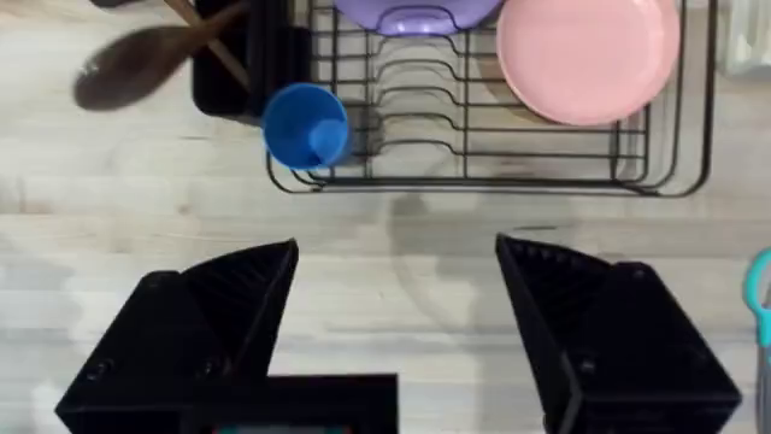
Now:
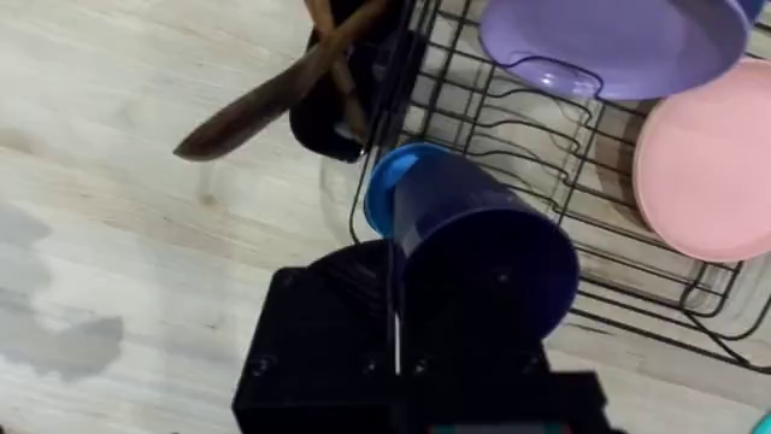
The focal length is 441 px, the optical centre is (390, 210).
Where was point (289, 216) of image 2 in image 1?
[249, 204]
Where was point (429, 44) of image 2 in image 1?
[313, 34]
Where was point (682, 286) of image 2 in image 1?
[607, 161]
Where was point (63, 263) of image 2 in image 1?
[88, 295]
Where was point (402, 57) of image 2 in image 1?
[283, 42]
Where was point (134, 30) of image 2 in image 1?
hidden
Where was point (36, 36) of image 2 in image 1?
[40, 127]
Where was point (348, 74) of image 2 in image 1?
[235, 61]
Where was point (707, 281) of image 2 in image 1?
[628, 150]
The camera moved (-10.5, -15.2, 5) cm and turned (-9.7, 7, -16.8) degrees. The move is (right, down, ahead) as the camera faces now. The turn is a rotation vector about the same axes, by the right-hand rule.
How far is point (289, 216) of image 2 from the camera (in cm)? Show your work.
Same point in image 1: (249, 204)
Lens distortion: small
With the camera's turn undone = (249, 204) rotated by (9.7, -7, 16.8) degrees = (203, 75)
Shift in y = 75 - 216 = -141 px
Pixels from centre = 75 - 210 = -135 px
Depth = (focal length · move down - pixels from centre · move ahead) / shift = (441 · (-15.2) - (-135) · 5) / (-141) = (-6703.2 - (-675)) / (-141) = -6028.2 / (-141) = 42.8 cm
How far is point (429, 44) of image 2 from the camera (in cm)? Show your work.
Same point in image 1: (313, 34)
Lens distortion: small
With the camera's turn undone = (313, 34) rotated by (9.7, -7, 16.8) degrees = (320, -90)
Shift in y = -90 - 44 = -134 px
Pixels from centre = -90 - 210 = -300 px
Depth = (focal length · move down - pixels from centre · move ahead) / shift = (441 · (-15.2) - (-300) · 5) / (-134) = (-6703.2 - (-1500)) / (-134) = -5203.2 / (-134) = 38.8 cm
